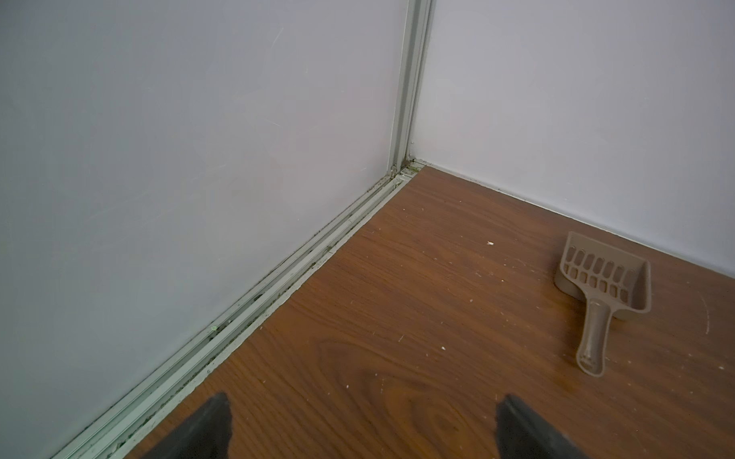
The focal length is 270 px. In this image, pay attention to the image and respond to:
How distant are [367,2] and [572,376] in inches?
17.54

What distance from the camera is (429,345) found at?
268 millimetres

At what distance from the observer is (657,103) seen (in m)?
0.353

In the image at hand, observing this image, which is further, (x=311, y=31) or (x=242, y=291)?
(x=242, y=291)

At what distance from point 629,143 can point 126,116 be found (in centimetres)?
56.1

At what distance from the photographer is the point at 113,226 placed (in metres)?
0.194

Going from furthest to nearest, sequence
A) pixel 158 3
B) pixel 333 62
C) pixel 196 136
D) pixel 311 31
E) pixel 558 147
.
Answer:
pixel 558 147, pixel 333 62, pixel 311 31, pixel 196 136, pixel 158 3

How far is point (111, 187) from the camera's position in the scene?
185mm

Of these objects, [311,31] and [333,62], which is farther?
[333,62]

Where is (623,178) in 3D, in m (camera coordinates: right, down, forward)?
(0.368, -0.069, 0.401)

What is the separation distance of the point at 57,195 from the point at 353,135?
1.064 feet

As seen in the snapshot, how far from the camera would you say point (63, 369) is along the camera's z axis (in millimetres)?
199

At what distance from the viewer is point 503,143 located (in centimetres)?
45.8

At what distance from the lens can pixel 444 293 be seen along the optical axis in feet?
1.037

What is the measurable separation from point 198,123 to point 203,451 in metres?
0.223

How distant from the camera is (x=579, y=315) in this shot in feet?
1.006

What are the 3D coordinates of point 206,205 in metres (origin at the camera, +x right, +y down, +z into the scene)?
(-0.154, -0.021, 0.253)

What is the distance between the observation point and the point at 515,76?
1.346 feet

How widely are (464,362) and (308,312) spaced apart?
0.162 meters

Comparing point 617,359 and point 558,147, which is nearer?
point 617,359

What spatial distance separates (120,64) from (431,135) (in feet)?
1.473

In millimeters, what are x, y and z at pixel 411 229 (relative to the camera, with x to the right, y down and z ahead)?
(64, 1, 395)

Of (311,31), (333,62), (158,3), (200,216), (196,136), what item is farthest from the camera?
(333,62)
